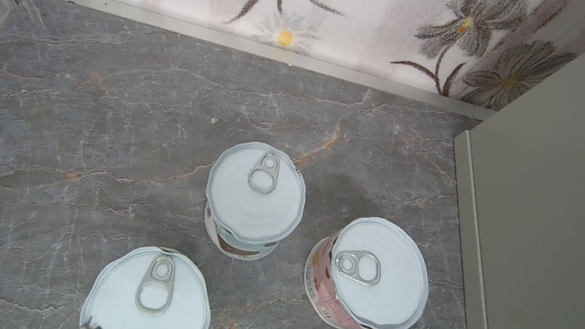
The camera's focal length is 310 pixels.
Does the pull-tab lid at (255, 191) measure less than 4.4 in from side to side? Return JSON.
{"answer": true}
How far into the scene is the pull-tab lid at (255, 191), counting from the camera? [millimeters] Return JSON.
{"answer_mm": 228}
